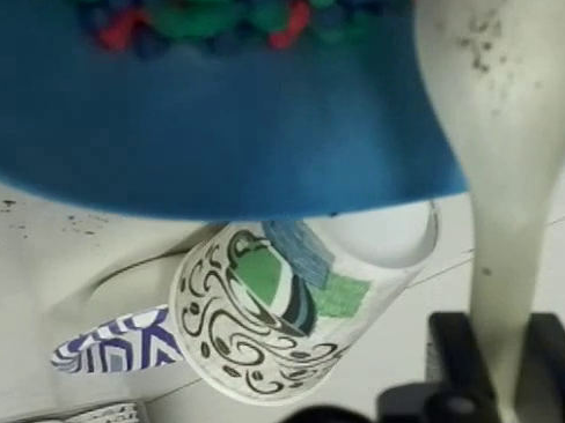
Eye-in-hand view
**Question:** Tell me how far into the scene the blue bowl located at x=285, y=130 sits, measured from the camera.
**Answer:** 16.6 centimetres

**Question:** Given the surface at x=337, y=303 and the plastic spoon located at x=516, y=124, return the one farther from the camera.
**Answer:** the surface at x=337, y=303

**Question:** Could you estimate how far the surface at x=71, y=7 is from the camera?
**Answer:** 12.5 centimetres

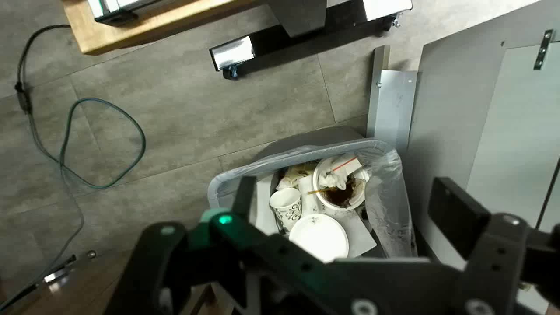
**Question:** Tell me how far into the scene the cup located at x=287, y=214 sits, measured from the camera.
**Answer:** 88.2 centimetres

**Question:** Given the surface at x=482, y=253 and the surface at x=18, y=232, return the one farther from the camera.
**Answer:** the surface at x=18, y=232

**Question:** Could you estimate how far the surface at x=381, y=205 is from the camera?
**Answer:** 67.6 centimetres

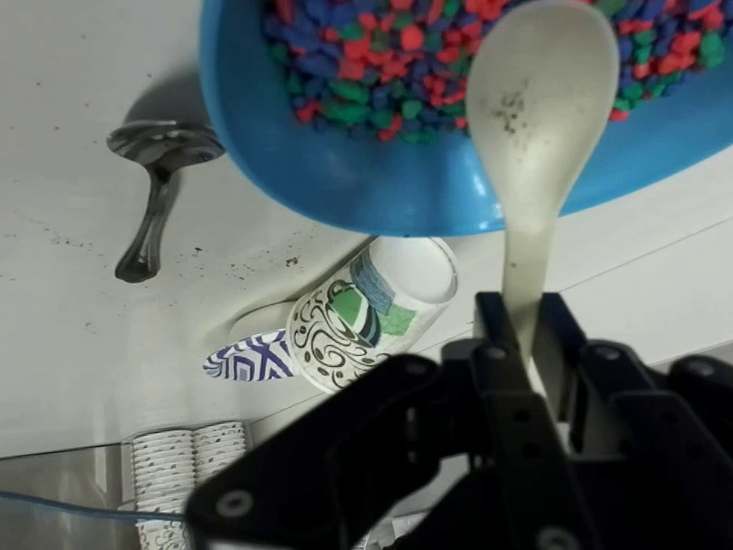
**Question:** Tell me how far into the scene the pale plastic spoon located at x=533, y=130 sits, measured from the camera.
**Answer:** 13.1 centimetres

**Question:** Given the surface at x=247, y=233 and the surface at x=517, y=145, return the one farther from the camera.
**Answer:** the surface at x=247, y=233

**Question:** Could you estimate how far the surface at x=703, y=258 is from the camera?
**Answer:** 51.0 centimetres

